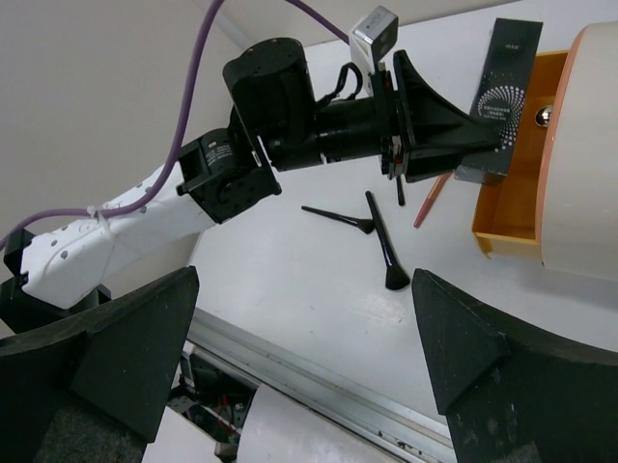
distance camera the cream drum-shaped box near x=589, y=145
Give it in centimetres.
27 cm
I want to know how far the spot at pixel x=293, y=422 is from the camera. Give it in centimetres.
60 cm
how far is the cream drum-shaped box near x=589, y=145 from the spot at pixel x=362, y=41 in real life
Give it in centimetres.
21 cm
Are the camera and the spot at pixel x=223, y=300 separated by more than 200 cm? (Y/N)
N
